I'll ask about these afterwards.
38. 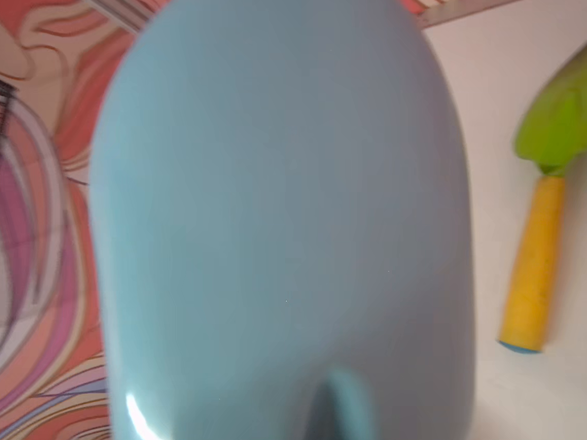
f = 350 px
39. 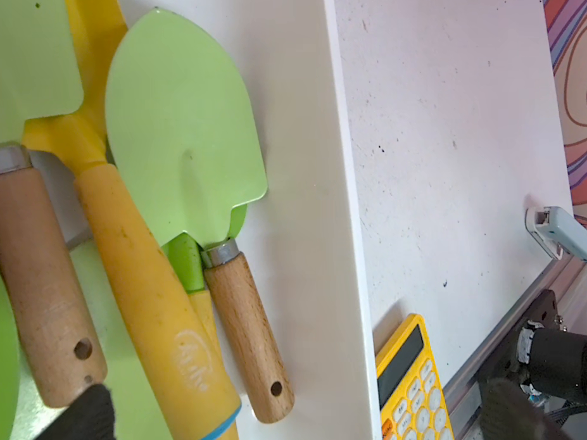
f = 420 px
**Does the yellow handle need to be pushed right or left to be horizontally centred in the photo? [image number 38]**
Left

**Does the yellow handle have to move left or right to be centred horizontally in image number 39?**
Right

